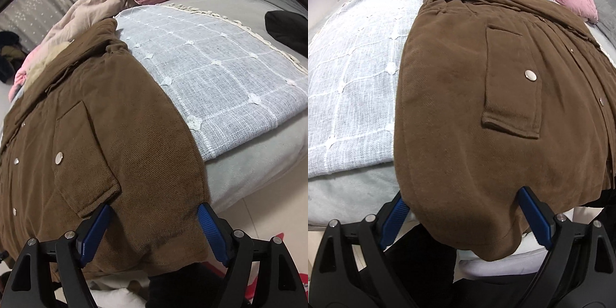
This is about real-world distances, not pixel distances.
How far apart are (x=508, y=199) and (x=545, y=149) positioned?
0.185 feet

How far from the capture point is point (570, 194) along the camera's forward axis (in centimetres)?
12.5

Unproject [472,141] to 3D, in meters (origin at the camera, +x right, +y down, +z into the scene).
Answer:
(0.008, -0.009, 0.106)

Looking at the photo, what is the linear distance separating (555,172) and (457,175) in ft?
0.307

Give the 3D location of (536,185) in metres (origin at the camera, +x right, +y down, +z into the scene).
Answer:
(0.065, 0.028, 0.115)

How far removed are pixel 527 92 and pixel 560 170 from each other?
83 millimetres

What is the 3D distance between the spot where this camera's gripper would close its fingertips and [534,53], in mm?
178

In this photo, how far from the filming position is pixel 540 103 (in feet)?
0.403

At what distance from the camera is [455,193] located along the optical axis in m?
0.090

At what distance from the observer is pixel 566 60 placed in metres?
0.144

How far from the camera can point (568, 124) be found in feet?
0.422

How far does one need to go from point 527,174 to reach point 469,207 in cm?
5.7

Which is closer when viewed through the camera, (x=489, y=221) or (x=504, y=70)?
(x=489, y=221)

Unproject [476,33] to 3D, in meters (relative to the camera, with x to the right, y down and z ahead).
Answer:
(0.015, -0.133, 0.119)

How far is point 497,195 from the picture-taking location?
0.348ft

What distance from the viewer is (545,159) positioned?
0.114m

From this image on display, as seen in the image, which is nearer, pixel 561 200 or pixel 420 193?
pixel 420 193

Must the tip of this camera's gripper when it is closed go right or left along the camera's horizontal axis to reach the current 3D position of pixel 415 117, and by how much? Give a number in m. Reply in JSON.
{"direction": "left", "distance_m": 0.035}

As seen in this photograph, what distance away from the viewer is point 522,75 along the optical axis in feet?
0.399

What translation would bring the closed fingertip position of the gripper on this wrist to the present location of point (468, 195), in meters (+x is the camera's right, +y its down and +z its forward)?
(0.000, -0.005, -0.039)

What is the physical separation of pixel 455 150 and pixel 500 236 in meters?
0.074

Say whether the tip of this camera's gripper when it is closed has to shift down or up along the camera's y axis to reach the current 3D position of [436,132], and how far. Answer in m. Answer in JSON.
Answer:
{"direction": "up", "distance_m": 0.047}

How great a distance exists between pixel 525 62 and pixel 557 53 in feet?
0.284

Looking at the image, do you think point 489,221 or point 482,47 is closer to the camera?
point 489,221

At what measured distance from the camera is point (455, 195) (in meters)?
0.090
